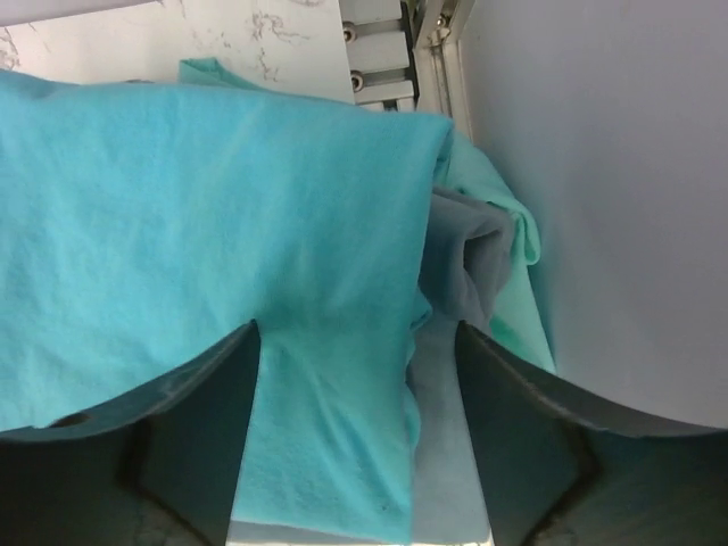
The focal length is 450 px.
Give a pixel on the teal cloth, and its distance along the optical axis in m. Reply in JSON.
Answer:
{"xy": [228, 228], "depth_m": 0.154}

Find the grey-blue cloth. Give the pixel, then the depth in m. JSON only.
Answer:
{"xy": [461, 262], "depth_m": 0.153}

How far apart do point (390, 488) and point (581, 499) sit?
99 millimetres

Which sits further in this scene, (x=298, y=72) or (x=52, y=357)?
(x=298, y=72)

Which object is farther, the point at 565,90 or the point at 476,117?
the point at 476,117

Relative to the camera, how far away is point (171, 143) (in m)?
0.16

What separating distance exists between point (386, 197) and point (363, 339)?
0.05 meters

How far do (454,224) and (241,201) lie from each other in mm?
73

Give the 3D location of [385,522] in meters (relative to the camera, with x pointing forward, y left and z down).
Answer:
(0.156, -0.008, 0.088)

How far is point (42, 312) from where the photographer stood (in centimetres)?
17.6

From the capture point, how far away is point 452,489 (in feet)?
0.67

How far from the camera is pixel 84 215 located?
0.554 feet

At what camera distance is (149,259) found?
0.545 feet

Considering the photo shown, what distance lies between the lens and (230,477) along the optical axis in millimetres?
115

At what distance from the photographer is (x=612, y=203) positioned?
0.15m

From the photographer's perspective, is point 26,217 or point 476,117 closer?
point 26,217

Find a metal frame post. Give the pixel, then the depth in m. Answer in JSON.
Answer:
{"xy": [387, 46], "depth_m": 0.271}

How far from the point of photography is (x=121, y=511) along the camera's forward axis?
2.56 inches

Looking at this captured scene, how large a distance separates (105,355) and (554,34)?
0.21 m

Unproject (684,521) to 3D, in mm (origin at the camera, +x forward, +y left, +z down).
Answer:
(49, -36, 28)
